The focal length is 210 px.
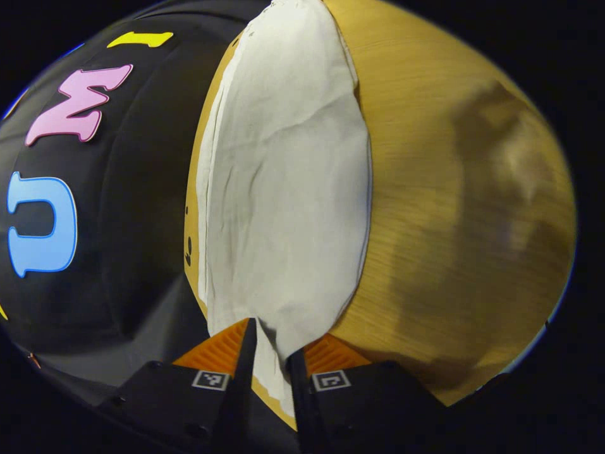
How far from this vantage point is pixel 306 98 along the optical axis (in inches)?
4.67

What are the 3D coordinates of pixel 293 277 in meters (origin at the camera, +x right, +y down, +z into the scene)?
(-0.005, 0.039, 0.134)

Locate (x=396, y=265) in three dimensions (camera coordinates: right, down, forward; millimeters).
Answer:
(45, 20, 88)

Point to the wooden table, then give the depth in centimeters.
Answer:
[437,221], 7.2 centimeters

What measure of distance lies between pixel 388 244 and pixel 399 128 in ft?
0.212

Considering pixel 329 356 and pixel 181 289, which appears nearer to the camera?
pixel 329 356

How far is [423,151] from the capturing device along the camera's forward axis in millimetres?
74

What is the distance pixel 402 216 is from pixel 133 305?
2.111 feet

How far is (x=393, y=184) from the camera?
0.287 ft

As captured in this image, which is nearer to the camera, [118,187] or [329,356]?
[329,356]

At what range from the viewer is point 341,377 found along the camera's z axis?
6.4 centimetres

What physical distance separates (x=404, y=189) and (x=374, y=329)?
8.2 centimetres

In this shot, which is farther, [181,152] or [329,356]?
[181,152]

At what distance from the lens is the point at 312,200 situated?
12.2 centimetres

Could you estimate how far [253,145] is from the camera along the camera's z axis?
0.170 meters

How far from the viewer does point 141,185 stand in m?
0.392

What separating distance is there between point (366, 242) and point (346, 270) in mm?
21

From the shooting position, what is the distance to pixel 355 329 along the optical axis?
0.101 m
